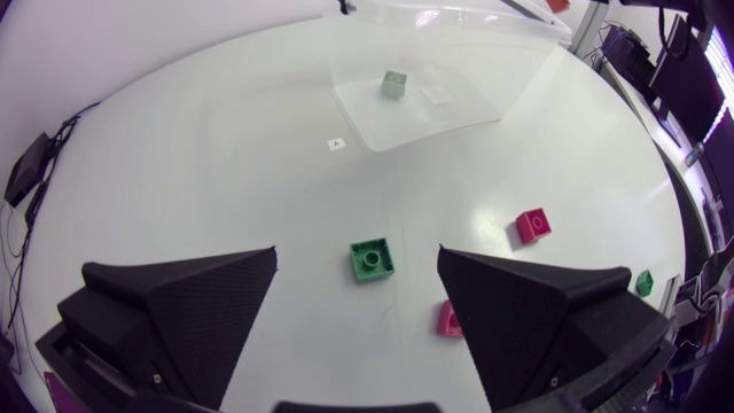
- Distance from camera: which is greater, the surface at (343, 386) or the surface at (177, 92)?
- It would be the surface at (177, 92).
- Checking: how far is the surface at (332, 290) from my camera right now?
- Close to 0.213 metres.
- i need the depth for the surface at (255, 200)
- The depth is 0.255 metres.
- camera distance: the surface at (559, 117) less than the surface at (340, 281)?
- no
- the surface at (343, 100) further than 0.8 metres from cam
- no
